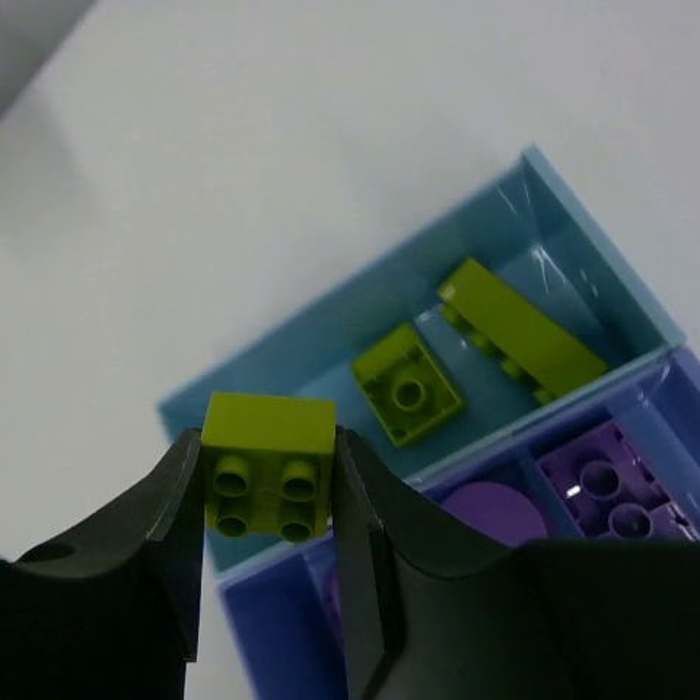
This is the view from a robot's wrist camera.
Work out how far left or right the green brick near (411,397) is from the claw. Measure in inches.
Right: 2.2 in
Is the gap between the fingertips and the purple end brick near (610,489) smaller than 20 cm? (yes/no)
Yes
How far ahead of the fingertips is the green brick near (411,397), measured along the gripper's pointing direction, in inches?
~2.3 in
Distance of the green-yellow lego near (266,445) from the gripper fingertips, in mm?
~18 mm
